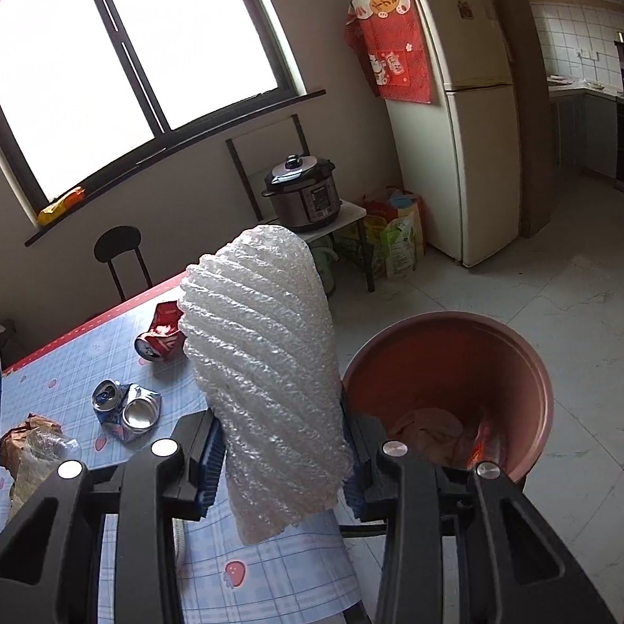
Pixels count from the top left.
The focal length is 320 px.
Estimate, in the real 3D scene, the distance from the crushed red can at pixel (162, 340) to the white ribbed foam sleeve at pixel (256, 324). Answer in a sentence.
A string stretched from the crushed red can at pixel (162, 340) to the white ribbed foam sleeve at pixel (256, 324) would measure 38 cm.

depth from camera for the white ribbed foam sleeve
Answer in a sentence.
The distance between the camera and the white ribbed foam sleeve comes out to 10 cm.

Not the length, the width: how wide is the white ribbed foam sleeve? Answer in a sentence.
In reality, the white ribbed foam sleeve is 4 cm wide.

